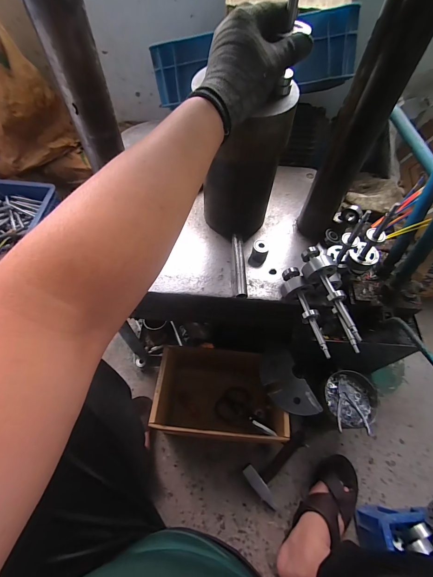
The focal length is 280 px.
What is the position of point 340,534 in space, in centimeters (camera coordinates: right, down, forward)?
(30.0, 59.5, 67.2)

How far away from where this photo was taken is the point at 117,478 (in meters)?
0.393

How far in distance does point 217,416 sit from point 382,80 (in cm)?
79.8

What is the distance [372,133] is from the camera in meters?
0.404

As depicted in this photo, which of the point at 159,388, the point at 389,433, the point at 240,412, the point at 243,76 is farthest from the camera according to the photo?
the point at 389,433

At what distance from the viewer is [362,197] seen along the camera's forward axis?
2.293 ft

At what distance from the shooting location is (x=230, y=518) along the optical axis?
0.712 m

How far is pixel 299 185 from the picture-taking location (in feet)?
2.177

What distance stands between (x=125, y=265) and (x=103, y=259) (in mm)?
18

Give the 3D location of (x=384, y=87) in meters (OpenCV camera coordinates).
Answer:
(0.213, -0.255, 0.348)

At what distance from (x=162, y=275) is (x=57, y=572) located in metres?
0.425

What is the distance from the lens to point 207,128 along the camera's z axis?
0.892 ft

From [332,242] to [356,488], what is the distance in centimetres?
65.8

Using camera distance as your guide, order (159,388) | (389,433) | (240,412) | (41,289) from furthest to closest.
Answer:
(389,433), (240,412), (159,388), (41,289)

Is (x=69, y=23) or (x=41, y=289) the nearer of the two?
(x=41, y=289)

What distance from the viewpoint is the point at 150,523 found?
40.8 centimetres

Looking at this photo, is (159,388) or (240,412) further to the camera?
(240,412)

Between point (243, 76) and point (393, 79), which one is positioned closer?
point (243, 76)

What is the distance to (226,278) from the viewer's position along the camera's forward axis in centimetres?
52.7

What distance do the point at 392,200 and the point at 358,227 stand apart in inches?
12.89

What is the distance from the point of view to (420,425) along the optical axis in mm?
825

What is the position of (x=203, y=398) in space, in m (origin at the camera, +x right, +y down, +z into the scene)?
(-0.036, 0.319, 0.818)

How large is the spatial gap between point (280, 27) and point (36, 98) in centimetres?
86.4
